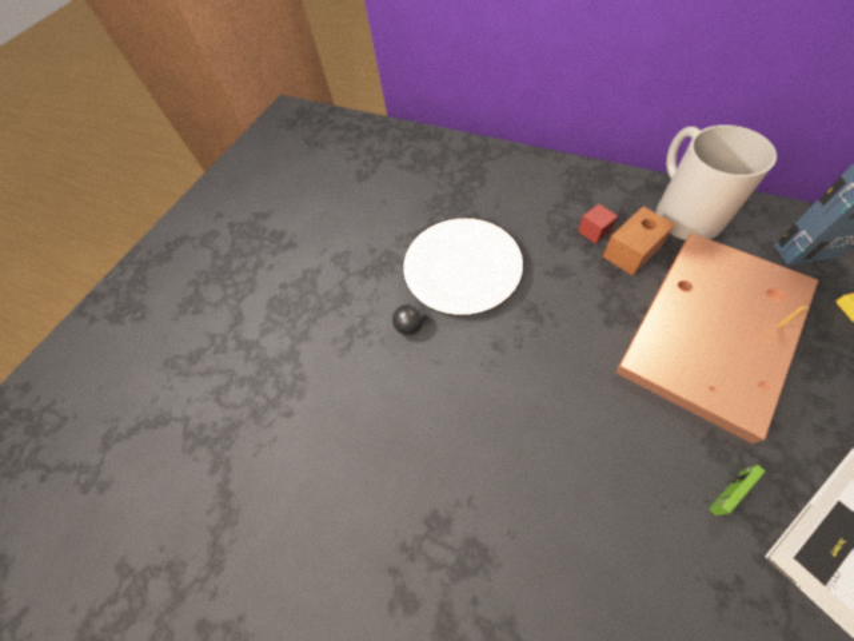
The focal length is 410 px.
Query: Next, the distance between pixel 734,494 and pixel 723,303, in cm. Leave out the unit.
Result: 19.5
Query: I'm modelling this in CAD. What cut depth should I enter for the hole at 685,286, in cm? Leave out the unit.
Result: 1.3
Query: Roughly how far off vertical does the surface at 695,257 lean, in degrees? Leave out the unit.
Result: 90
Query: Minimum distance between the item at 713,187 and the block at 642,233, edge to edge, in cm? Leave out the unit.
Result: 2.3
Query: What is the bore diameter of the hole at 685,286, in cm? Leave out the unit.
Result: 1.6
